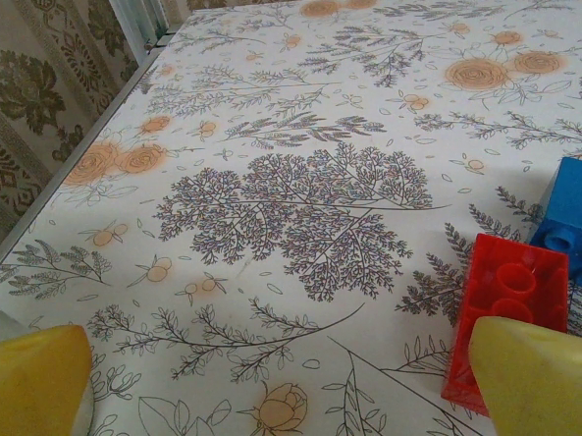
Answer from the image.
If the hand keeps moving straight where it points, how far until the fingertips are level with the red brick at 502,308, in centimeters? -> 3.8
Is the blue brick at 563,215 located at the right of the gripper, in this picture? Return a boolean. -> True
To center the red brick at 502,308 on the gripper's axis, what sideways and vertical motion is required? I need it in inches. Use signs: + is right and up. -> [+3.2, -0.9]
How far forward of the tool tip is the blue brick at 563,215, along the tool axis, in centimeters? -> 6.1
